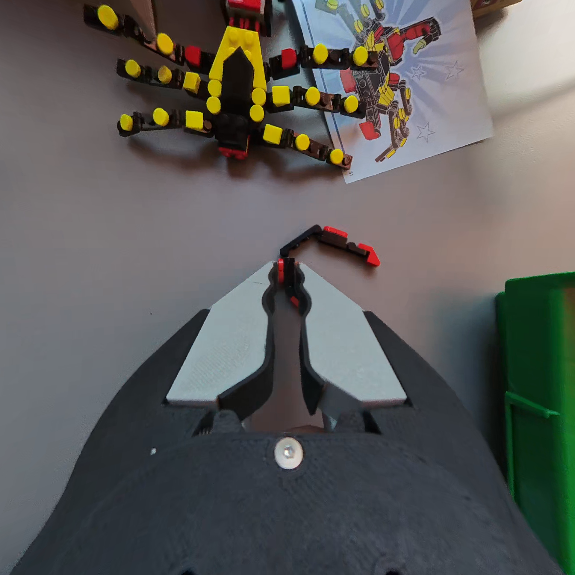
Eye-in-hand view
How far away does the spot at pixel 514,510 sit from the point where this was shot? Reply in plain English.
It's about 1.8 inches away.
Find the depth of the spot at pixel 220,87. Reply in plain English.
Estimated at 5.2 inches.
Is it more than 10 inches from the camera to the spot at pixel 10,246?
No
What distance is the spot at pixel 40,372 from the camera at? Reply in plain English.
The spot at pixel 40,372 sits about 5.9 inches away.
Distance, the spot at pixel 514,510 to the spot at pixel 204,132? Reply in plain English.
Roughly 7.4 inches in a straight line.
Does the spot at pixel 172,237 sit beyond the 7.8 inches mark from the camera?
No
What's the distance between the spot at pixel 220,87 and the spot at pixel 172,237? Reply in plain English.
Roughly 3.5 inches.
